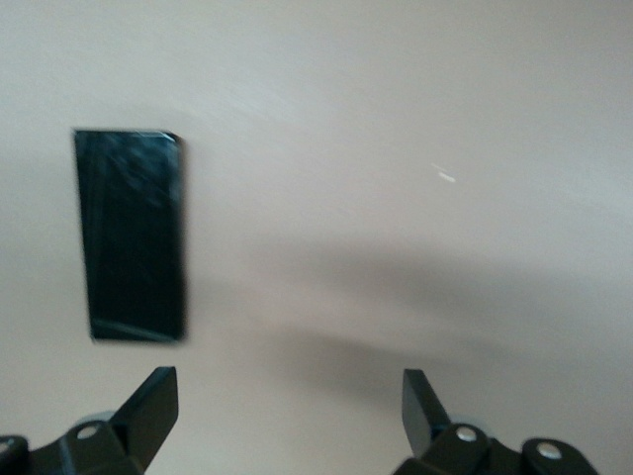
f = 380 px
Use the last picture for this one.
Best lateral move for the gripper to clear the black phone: right.
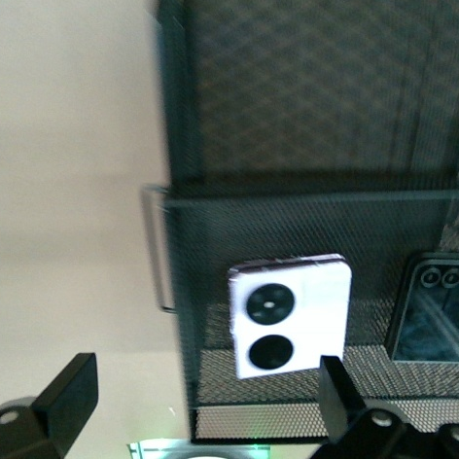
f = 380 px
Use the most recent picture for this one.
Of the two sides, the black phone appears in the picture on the right.
